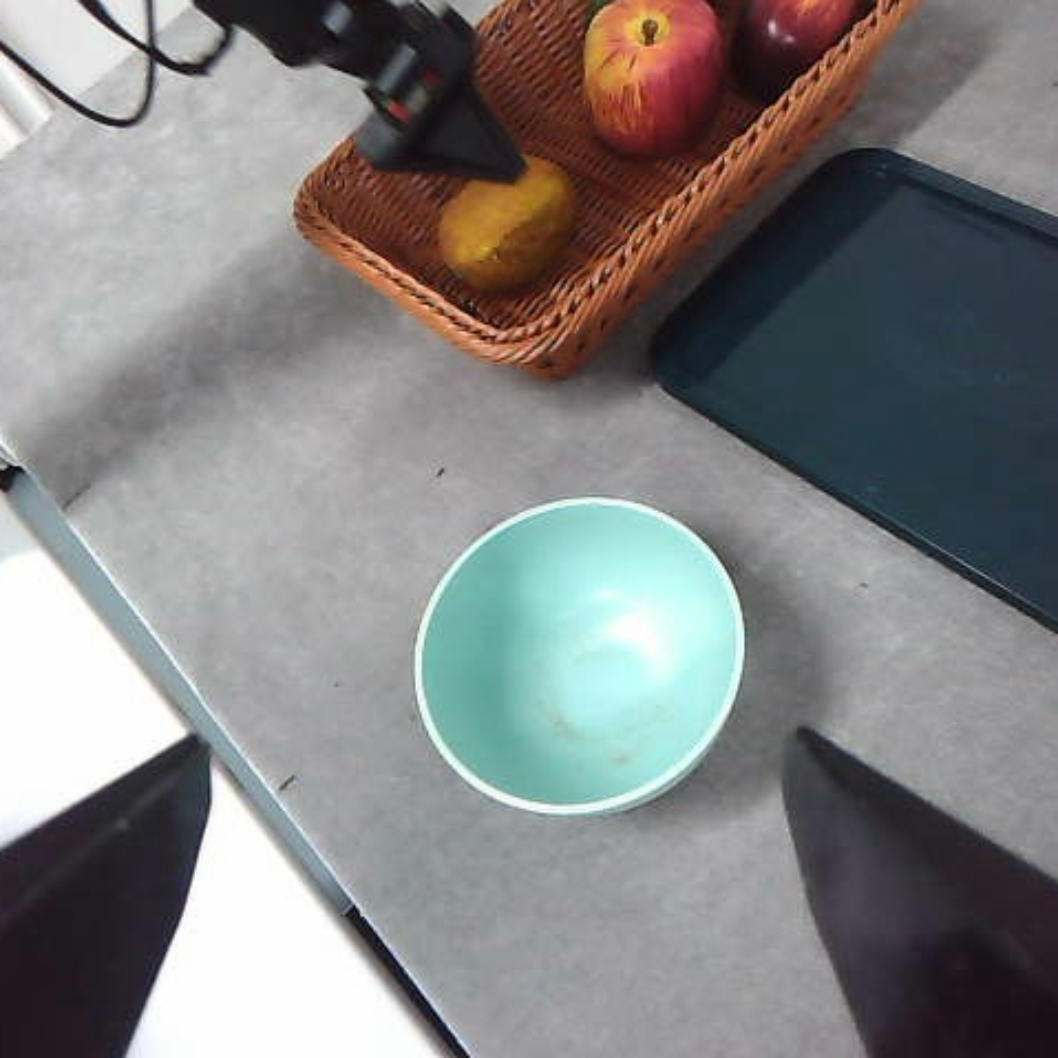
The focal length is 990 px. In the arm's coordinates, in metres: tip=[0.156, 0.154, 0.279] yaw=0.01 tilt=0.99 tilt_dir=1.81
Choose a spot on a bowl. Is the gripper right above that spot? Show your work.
Bowl: at (579, 654)
Spot straight below the gripper: (747, 1031)
Error right in the image ~ -0.049 m
Error up in the image ~ 0.138 m
Image right, in the arm's axes = (cos(yaw), sin(yaw)) = (cos(0.01), sin(0.01)) = (1.000, 0.010)
Image up, in the arm's axes = (-sin(yaw), cos(yaw)) = (-0.010, 1.000)
Move = error right * image right + error up * image up = -0.049 * (1.000, 0.010) + 0.138 * (-0.010, 1.000) = (-0.050, 0.138) m
Goal = tip + move = (0.156, 0.154) + (-0.050, 0.138) = (0.106, 0.292) m
Length of the move = sqrt((-0.050)**2 + 0.138**2) = 0.147 m
Lined up (within 0.02 m)? 0.147 >= 0.02, so no
